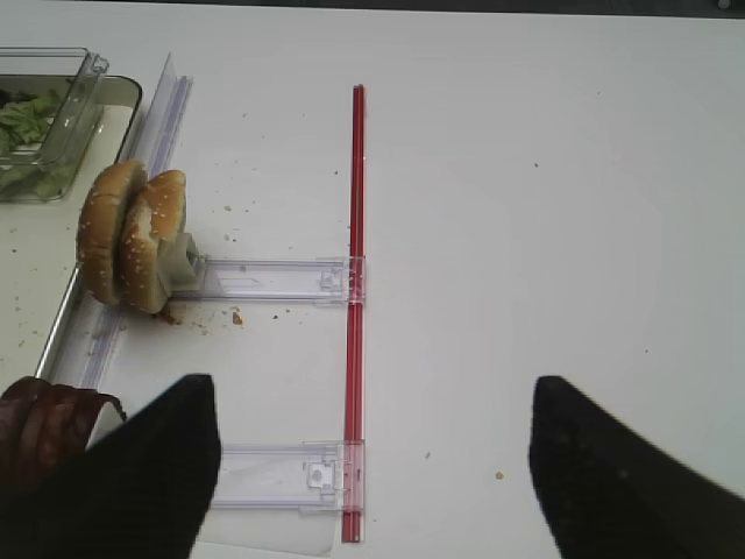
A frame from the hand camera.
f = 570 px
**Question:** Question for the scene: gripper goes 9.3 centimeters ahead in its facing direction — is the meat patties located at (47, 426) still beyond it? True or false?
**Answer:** True

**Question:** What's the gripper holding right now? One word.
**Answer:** Nothing

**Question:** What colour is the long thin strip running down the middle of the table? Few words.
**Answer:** Red, with a dark line

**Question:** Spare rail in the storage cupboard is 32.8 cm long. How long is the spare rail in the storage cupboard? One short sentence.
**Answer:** The spare rail is 32.8 cm long.

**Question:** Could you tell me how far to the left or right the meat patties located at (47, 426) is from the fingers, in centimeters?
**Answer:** left 15.3

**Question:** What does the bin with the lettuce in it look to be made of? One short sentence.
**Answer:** It looks like clear plastic.

